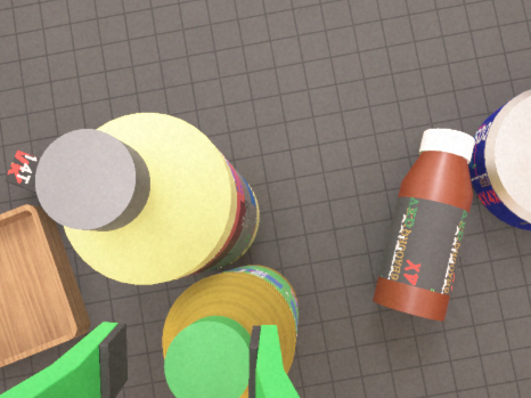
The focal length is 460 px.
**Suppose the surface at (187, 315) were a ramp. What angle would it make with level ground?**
approximately 61°

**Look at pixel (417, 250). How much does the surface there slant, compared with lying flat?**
approximately 20°

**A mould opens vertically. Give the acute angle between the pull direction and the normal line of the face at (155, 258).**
approximately 56°

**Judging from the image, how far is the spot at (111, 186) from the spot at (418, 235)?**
approximately 17 centimeters

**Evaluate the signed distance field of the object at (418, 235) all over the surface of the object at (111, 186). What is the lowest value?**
approximately 8 centimeters

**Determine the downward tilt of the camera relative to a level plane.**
approximately 82°

